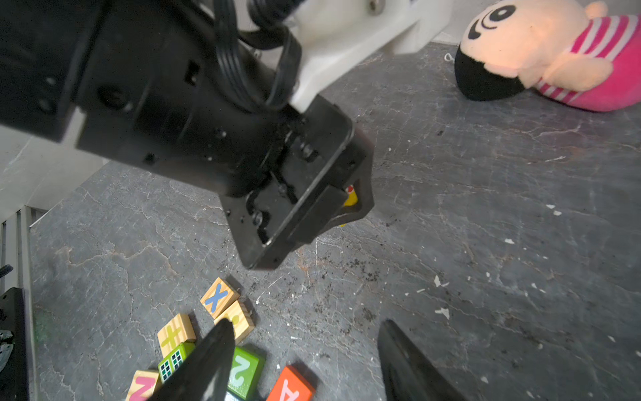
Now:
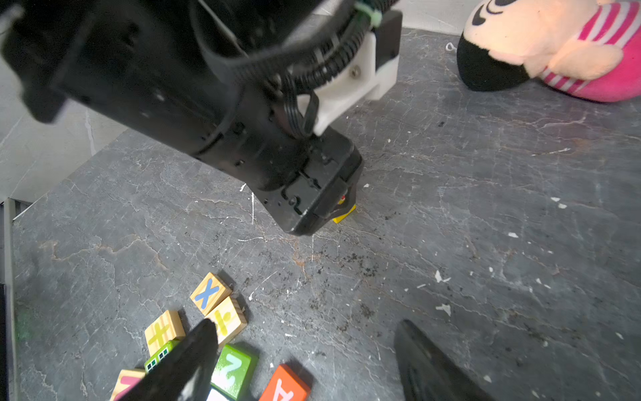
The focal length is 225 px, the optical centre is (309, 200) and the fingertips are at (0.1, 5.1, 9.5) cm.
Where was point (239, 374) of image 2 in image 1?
[248, 375]
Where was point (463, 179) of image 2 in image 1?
[462, 187]
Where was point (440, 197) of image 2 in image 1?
[439, 205]
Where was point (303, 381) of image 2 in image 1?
[308, 382]
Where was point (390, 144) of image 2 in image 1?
[390, 153]
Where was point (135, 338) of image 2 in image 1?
[148, 340]
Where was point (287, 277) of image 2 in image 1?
[293, 282]
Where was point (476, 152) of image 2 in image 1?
[474, 160]
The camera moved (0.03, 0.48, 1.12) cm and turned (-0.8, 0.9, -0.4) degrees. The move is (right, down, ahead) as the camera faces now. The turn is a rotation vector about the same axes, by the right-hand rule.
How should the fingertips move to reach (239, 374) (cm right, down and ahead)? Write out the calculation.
Match in image 1: (248, 375)
Lens distortion: small
Corrected for the turn = (248, 375) rotated by (0.8, -0.9, 0.4) degrees = (244, 370)
Shift in x = 244 − 239 = 5 px, too small to triangulate
Depth by eye ≈ 18.8 cm
Right of the camera ≈ -5.8 cm
Down from the camera ≈ 13.6 cm
Offset = (right, down, depth) − fingertips = (-5.8, 13.6, 18.8) − (0.1, 5.1, 9.5) = (-5.9, 8.5, 9.3) cm
Between the fingers? no
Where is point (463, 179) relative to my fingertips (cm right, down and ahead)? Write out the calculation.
Match in image 1: (462, 187)
Lens distortion: small
Corrected for the turn = (462, 187) rotated by (0.8, -0.9, 0.4) degrees = (457, 185)
Shift in x = 457 − 463 = -6 px, too small to triangulate
Depth by eye ≈ 23.6 cm
Right of the camera ≈ 16.4 cm
Down from the camera ≈ -2.0 cm
Offset = (right, down, depth) − fingertips = (16.4, -2.0, 23.6) − (0.1, 5.1, 9.5) = (16.3, -7.1, 14.1) cm
Between the fingers? no
